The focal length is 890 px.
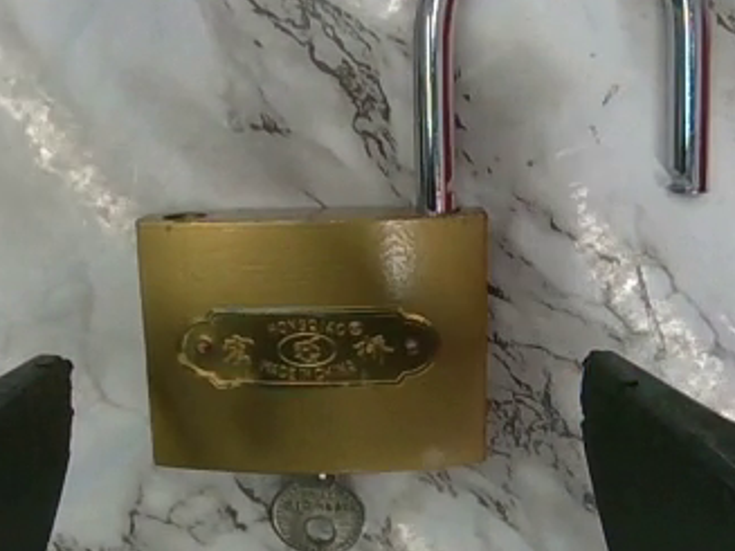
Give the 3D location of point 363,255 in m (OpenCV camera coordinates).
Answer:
(-0.001, -0.004, 0.164)

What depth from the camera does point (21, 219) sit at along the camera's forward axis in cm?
18.1

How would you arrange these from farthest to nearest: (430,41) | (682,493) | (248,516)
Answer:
(248,516)
(430,41)
(682,493)

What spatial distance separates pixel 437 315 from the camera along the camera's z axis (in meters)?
0.167

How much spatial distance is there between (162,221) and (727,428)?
0.107 meters

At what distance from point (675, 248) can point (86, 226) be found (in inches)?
4.72

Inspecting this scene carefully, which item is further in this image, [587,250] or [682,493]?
[587,250]

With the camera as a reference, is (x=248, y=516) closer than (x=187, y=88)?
No

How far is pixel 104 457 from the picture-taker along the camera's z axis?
0.192 meters

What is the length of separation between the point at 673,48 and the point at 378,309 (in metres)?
0.075

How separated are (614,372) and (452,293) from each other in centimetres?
4.2

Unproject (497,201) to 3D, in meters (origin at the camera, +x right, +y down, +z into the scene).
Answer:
(0.026, -0.015, 0.177)

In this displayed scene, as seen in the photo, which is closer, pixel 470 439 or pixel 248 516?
pixel 470 439

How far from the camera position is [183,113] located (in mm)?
175

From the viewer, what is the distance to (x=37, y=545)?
0.435 ft

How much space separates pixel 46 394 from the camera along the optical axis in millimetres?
137

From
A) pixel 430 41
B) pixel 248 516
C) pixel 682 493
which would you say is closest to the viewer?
pixel 682 493

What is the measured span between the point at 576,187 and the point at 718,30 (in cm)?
4.0

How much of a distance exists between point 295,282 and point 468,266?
0.033 meters

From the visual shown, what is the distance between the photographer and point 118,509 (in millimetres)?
195

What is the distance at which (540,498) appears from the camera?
19.1cm

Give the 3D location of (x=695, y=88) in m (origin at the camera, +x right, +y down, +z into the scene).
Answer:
(0.062, -0.035, 0.167)

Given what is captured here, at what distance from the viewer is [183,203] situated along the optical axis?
7.05 inches
